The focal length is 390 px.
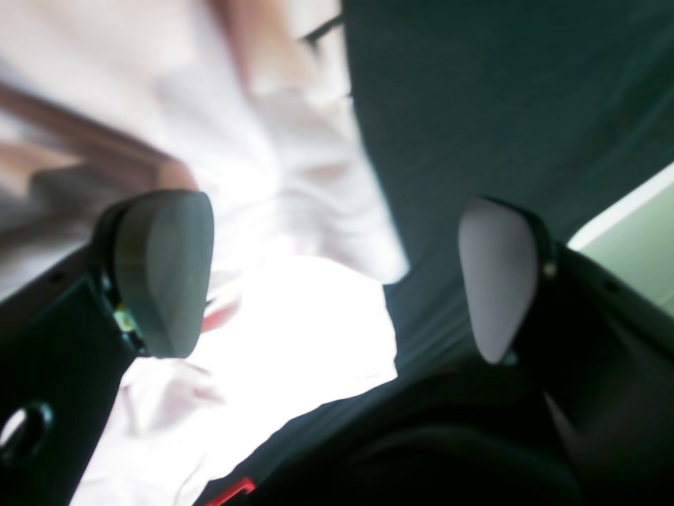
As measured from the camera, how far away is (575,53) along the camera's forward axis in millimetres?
214

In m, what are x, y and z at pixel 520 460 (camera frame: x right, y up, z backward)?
(0.188, -0.213, -0.395)

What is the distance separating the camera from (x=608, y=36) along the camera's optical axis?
8.73 inches

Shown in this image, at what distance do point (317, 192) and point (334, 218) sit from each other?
0.02m

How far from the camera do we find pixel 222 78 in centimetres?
11.6

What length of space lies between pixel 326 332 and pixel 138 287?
191mm

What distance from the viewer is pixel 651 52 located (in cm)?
26.0

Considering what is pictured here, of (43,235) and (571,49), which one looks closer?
(43,235)

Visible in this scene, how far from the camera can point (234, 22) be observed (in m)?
0.11

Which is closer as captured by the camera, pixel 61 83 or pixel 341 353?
pixel 61 83

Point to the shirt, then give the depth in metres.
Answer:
(276, 338), 0.228 metres

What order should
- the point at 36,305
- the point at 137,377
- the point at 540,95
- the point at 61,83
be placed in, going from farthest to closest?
the point at 540,95
the point at 137,377
the point at 61,83
the point at 36,305

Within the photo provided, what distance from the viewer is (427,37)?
0.15 m

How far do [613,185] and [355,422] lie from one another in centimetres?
36.4

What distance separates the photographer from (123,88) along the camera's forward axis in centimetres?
10.4

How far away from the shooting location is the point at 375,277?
24.9 centimetres

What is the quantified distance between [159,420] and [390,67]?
18.4cm

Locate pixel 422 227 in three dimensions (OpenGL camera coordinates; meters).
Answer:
(0.054, 0.016, -0.247)
